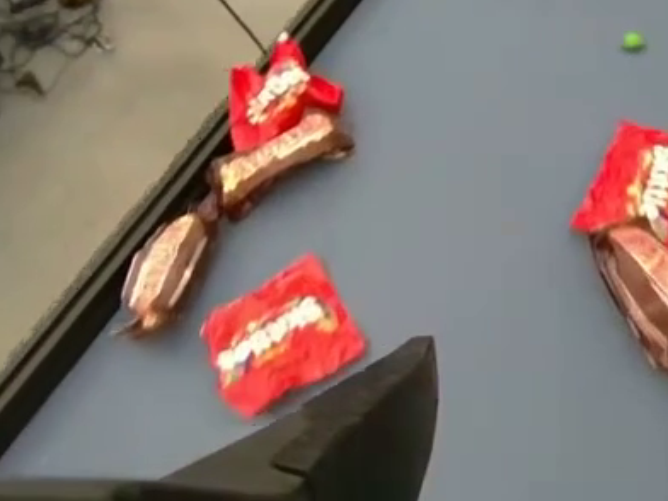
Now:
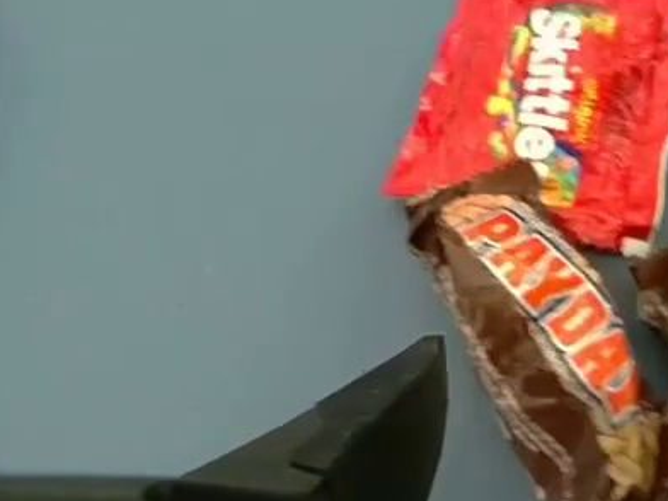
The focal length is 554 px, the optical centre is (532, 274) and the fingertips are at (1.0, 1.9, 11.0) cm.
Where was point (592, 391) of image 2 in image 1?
out of view
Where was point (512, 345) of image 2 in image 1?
[644, 291]
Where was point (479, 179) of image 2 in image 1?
[622, 224]
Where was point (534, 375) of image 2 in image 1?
[649, 304]
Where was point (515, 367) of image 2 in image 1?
[642, 301]
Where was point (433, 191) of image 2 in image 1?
[599, 226]
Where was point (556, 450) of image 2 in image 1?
[659, 336]
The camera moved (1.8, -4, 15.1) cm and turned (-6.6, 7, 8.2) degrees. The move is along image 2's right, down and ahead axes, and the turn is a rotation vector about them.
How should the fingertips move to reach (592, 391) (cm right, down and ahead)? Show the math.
Same point in image 1: out of view, so can't triangulate
Depth ~ 10.6 cm
Right of the camera = (x - centre x) * depth / focal length = (592 - 532) * 10.6 / 554 = 1.1 cm
Down from the camera = (y - centre y) * depth / focal length = (391 - 274) * 10.6 / 554 = 2.2 cm
From the fingertips = (right, down, depth) - fingertips = (1.1, 2.2, 10.6) - (1.0, 1.9, 11.0) = (0.1, 0.3, -0.4) cm
Is that point where the fingertips would close? yes
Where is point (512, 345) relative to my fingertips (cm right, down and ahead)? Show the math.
Same point in image 1: (644, 291)
Lens distortion: small
Without the rotation = (644, 291) rotated by (6.6, -7, -8.2) degrees = (572, 216)
Parallax in y = 216 - 345 = -129 px
Pixels from centre = 216 - 274 = -58 px
Depth = (focal length * move down - pixels from centre * move ahead) / parallax = (554 * (-4) - (-58) * 15.1) / (-129) = (-2216 - (-875.8)) / (-129) = -1340.2 / (-129) = 10.4 cm
Right of the camera = (x - centre x) * depth / focal length = (512 - 532) * 10.4 / 554 = -0.4 cm
Down from the camera = (y - centre y) * depth / focal length = (345 - 274) * 10.4 / 554 = 1.3 cm
From the fingertips = (right, down, depth) - fingertips = (-0.4, 1.3, 10.4) - (1.0, 1.9, 11.0) = (-1.4, -0.6, -0.6) cm
Is that point where the fingertips would close? yes
